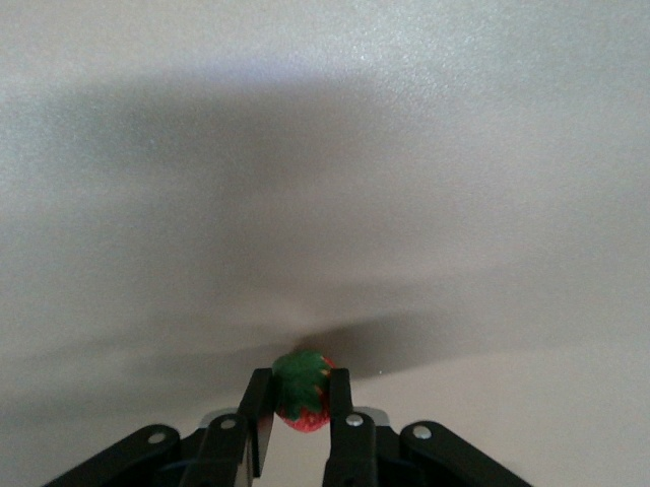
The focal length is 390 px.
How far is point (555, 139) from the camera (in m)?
0.14
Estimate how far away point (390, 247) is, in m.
0.16
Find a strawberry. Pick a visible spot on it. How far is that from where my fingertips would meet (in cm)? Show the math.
Where the fingertips would meet: at (301, 388), depth ≈ 16.4 cm
Strawberry: at (301, 372), depth ≈ 15.5 cm
Forward = object depth - fingertip depth = 15.5 - 16.4 = -0.9 cm
Right of the fingertips ≈ 0.0 cm
Down from the fingertips ≈ -0.9 cm
Straight-line distance = sqrt(forward^2 + right^2 + down^2) = sqrt((-0.9)^2 + 0.0^2 + (-0.9)^2) = 1.3 cm
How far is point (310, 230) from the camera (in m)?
0.15
